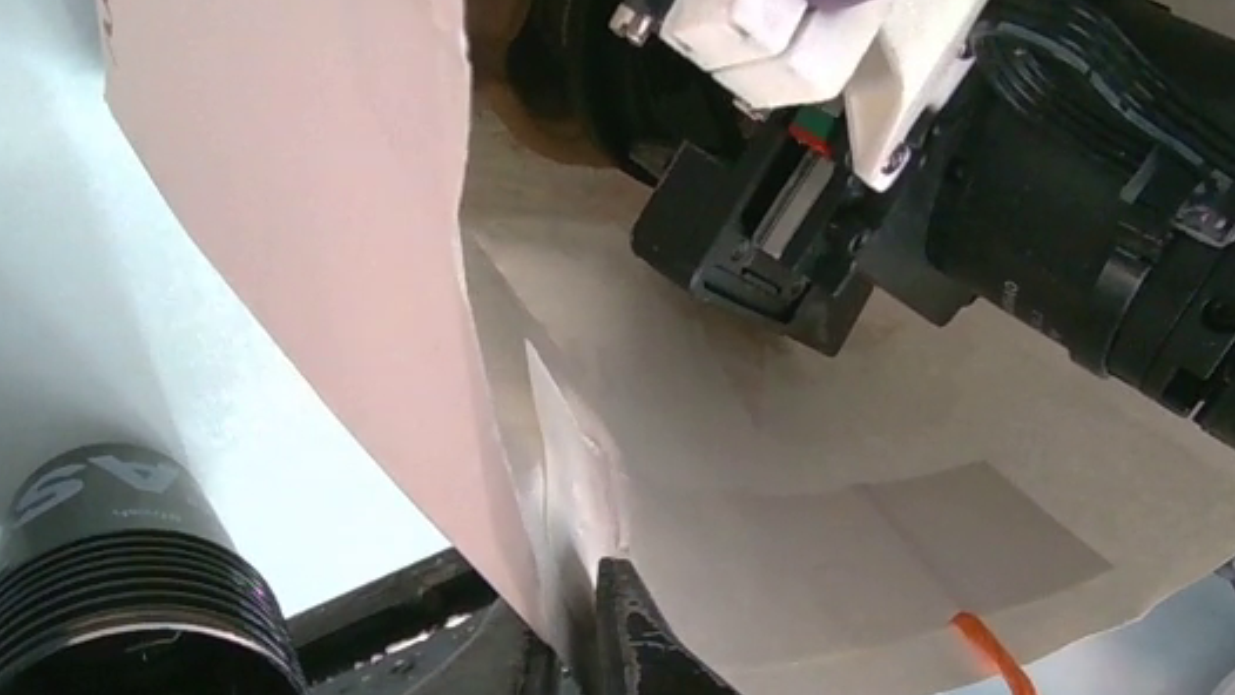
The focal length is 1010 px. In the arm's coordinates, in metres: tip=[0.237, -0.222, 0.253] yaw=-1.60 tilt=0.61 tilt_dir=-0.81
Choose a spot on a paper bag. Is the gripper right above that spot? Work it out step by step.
Paper bag: at (876, 487)
Where the gripper would land: (270, 224)
Error right in the image ≈ 0.100 m
Error up in the image ≈ -0.030 m
Image right, in the arm's axes = (cos(yaw), sin(yaw)) = (cos(-1.60), sin(-1.60)) = (-0.029, -1.000)
Image up, in the arm's axes = (-sin(yaw), cos(yaw)) = (1.000, -0.029)
Move = error right · image right + error up · image up = 0.100 · (-0.029, -1.000) + (-0.030) · (1.000, -0.029) = (-0.033, -0.099) m
New position = tip + move = (0.237, -0.222) + (-0.033, -0.099) = (0.204, -0.321) m
Distance to move = √((-0.033)² + (-0.099)²) = 0.104 m
Lined up (within 0.02 m)? 0.104 ≥ 0.02, so no
